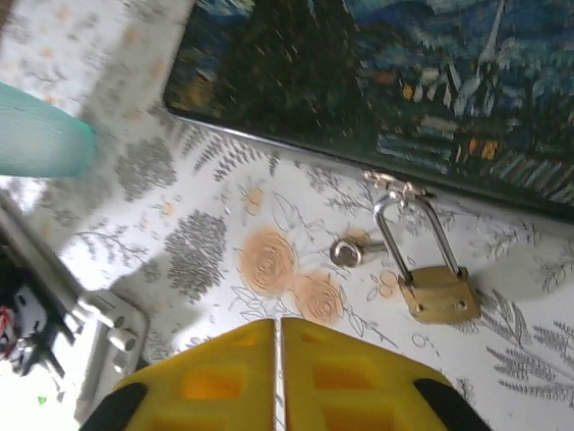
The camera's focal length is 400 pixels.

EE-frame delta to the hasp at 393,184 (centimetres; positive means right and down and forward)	(4.0, -1.5, 5.4)
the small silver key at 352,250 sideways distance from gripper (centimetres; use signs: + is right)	4.3
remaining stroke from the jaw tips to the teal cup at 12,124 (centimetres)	22.4
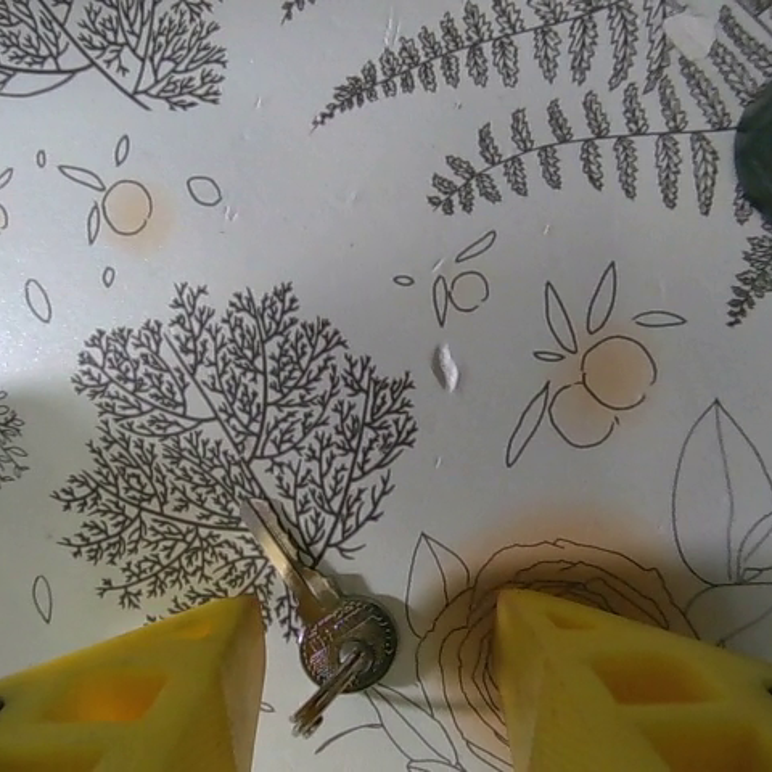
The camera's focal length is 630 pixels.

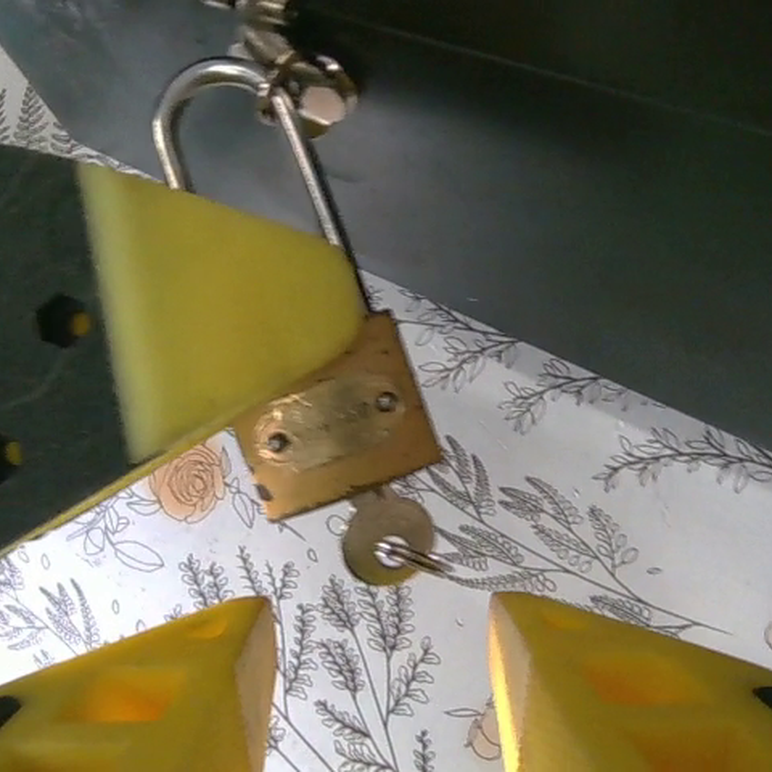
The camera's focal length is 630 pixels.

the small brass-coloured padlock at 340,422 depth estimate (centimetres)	9.4
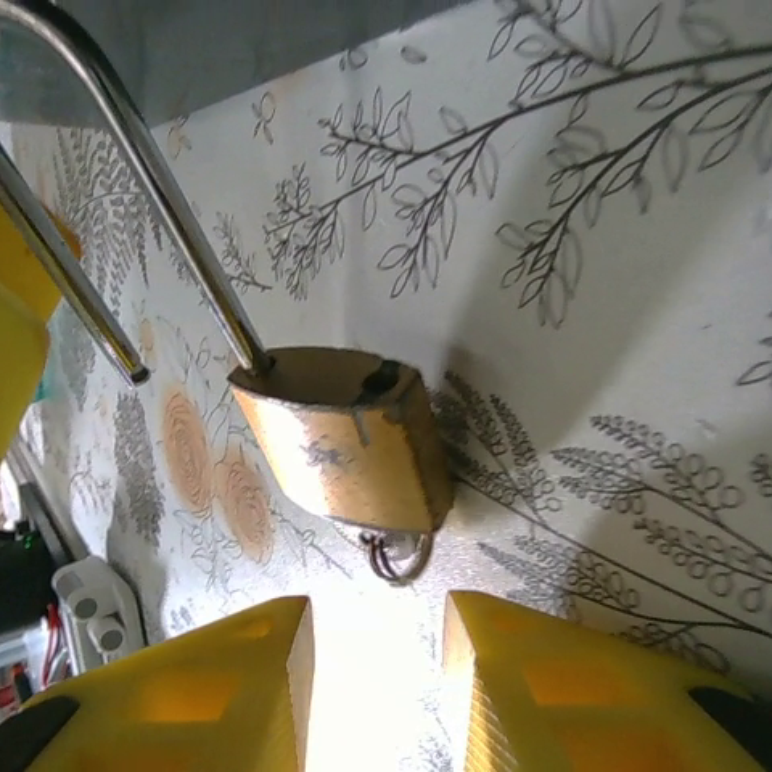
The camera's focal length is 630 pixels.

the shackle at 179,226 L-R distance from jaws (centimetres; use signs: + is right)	-2.6
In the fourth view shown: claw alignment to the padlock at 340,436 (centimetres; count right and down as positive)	(-0.6, -3.0)
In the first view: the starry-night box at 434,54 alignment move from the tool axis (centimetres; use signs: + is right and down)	(5.1, -5.6)
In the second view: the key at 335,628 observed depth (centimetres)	9.7
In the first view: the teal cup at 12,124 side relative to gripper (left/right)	left
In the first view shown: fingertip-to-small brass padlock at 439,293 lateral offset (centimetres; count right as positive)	7.1
